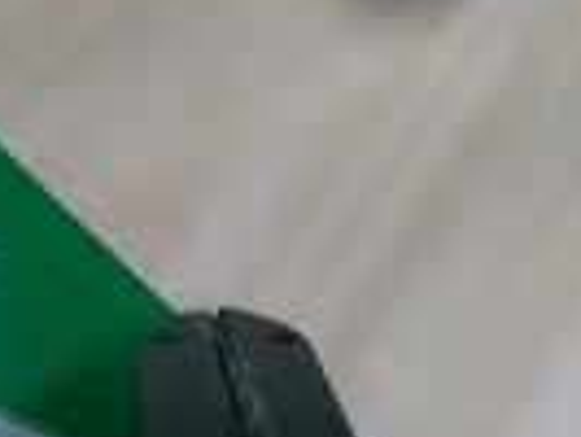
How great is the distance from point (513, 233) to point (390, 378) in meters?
0.030

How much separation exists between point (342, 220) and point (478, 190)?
2.1 centimetres

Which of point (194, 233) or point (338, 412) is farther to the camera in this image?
point (194, 233)

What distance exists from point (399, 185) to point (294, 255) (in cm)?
2.0

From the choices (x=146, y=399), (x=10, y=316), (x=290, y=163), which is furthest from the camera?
(x=290, y=163)

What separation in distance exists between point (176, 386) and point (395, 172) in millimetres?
62

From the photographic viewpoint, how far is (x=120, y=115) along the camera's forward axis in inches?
5.12

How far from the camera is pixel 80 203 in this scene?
0.122m

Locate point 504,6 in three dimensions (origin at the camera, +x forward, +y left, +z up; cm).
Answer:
(15.9, -3.2, 3.2)

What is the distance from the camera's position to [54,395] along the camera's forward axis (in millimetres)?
104

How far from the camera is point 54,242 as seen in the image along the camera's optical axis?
118mm

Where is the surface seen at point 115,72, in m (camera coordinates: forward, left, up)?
(0.133, 0.025, 0.020)

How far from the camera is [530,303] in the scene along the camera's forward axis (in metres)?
0.134

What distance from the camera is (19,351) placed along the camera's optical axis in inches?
4.35

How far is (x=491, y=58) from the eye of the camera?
0.502 feet

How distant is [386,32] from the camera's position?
15.0 centimetres

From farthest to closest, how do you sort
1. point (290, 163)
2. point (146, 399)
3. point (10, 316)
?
1. point (290, 163)
2. point (10, 316)
3. point (146, 399)

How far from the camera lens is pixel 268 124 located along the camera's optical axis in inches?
5.36

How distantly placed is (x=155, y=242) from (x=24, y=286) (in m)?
0.018

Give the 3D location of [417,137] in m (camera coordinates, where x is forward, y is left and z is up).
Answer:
(0.142, -0.017, 0.011)

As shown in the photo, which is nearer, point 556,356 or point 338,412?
point 338,412

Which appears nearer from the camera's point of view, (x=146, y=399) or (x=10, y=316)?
(x=146, y=399)

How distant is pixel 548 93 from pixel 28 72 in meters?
0.077
